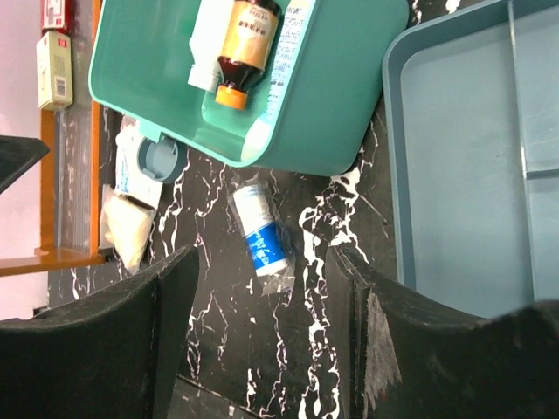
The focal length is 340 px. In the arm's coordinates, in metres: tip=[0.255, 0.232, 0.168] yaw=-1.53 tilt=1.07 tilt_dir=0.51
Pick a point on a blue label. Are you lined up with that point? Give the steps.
Blue label: pixel (265, 246)
Going straight down, the gripper lands at: (386, 237)
Offset right in the picture ≈ -0.101 m
Offset up in the picture ≈ -0.011 m
Picture right, in the arm's axes = (cos(yaw), sin(yaw)) = (cos(-1.53), sin(-1.53)) = (0.041, -0.999)
Picture up, in the arm's axes = (-sin(yaw), cos(yaw)) = (0.999, 0.041)
Move = offset right × picture right + offset up × picture up = -0.101 × (0.041, -0.999) + (-0.011) × (0.999, 0.041) = (-0.015, 0.100) m
New position = tip + move = (0.255, 0.232) + (-0.015, 0.100) = (0.240, 0.332) m
Distance to move = √((-0.015)² + 0.100²) = 0.101 m
Lined up (within 0.02 m)? 0.101 ≥ 0.02, so no
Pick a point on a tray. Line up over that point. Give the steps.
Tray: pixel (470, 74)
Going straight down, the gripper lands at: (386, 237)
Offset right in the picture ≈ 0.060 m
Offset up in the picture ≈ 0.115 m
Picture right, in the arm's axes = (cos(yaw), sin(yaw)) = (cos(-1.53), sin(-1.53)) = (0.041, -0.999)
Picture up, in the arm's axes = (-sin(yaw), cos(yaw)) = (0.999, 0.041)
Move = offset right × picture right + offset up × picture up = 0.060 × (0.041, -0.999) + 0.115 × (0.999, 0.041) = (0.117, -0.055) m
New position = tip + move = (0.255, 0.232) + (0.117, -0.055) = (0.372, 0.177) m
Distance to move = √(0.117² + (-0.055)²) = 0.129 m
Lined up already (within 0.02 m)? 0.129 ≥ 0.02, so no
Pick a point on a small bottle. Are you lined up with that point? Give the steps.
Small bottle: pixel (253, 24)
Going straight down, the gripper lands at: (386, 237)
Offset right in the picture ≈ -0.100 m
Offset up in the picture ≈ 0.183 m
Picture right, in the arm's axes = (cos(yaw), sin(yaw)) = (cos(-1.53), sin(-1.53)) = (0.041, -0.999)
Picture up, in the arm's axes = (-sin(yaw), cos(yaw)) = (0.999, 0.041)
Move = offset right × picture right + offset up × picture up = -0.100 × (0.041, -0.999) + 0.183 × (0.999, 0.041) = (0.179, 0.107) m
New position = tip + move = (0.255, 0.232) + (0.179, 0.107) = (0.434, 0.339) m
Distance to move = √(0.179² + 0.107²) = 0.209 m
Lined up (within 0.02 m)? 0.209 ≥ 0.02, so no
